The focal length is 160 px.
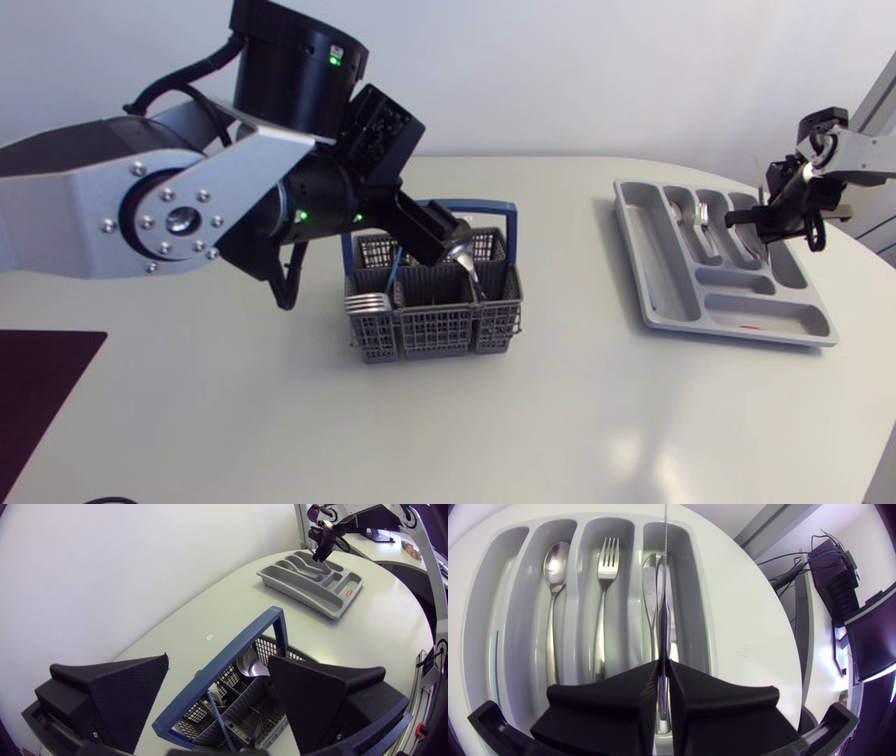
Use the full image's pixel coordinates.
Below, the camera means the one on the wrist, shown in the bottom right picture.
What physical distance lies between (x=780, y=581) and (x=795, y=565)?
0.140 metres

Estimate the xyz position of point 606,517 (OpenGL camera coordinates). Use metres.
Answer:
(-0.066, 0.118, -0.141)

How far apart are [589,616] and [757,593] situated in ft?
0.918

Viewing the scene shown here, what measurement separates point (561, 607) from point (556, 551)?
0.071 metres

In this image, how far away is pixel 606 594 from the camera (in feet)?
0.563

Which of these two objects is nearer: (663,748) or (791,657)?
(663,748)

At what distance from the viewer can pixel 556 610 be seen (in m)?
0.150

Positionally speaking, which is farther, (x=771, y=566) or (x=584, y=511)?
(x=771, y=566)

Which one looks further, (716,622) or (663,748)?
(716,622)

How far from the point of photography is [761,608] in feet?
0.836

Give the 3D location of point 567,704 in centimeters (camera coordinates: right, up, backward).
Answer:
(-3.1, -2.6, -3.8)

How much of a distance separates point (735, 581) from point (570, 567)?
0.247 metres

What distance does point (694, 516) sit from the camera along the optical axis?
11.05 inches

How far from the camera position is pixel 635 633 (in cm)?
15.0

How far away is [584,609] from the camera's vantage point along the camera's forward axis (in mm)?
158

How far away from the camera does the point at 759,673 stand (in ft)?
0.695

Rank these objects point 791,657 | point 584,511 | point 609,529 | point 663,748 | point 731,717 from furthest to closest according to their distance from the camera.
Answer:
point 791,657 → point 584,511 → point 609,529 → point 663,748 → point 731,717

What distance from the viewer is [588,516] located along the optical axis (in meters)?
0.135

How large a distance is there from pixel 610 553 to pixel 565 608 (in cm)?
8.7

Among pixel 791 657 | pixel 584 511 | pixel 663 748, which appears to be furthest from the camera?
pixel 791 657

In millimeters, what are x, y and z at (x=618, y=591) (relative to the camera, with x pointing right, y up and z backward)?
(-55, 36, -177)

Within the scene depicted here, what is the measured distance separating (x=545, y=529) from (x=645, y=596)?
154 mm

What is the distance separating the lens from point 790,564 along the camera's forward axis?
65.3 cm
